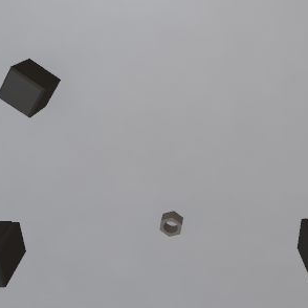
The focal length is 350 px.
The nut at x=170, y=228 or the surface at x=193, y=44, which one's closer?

the surface at x=193, y=44

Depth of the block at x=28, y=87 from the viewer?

223 millimetres

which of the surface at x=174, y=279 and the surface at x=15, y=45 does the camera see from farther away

the surface at x=174, y=279

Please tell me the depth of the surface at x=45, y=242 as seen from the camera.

318 millimetres

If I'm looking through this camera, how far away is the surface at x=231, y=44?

208 millimetres

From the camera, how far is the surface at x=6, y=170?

289 millimetres

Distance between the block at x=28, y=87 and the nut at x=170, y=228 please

144 millimetres

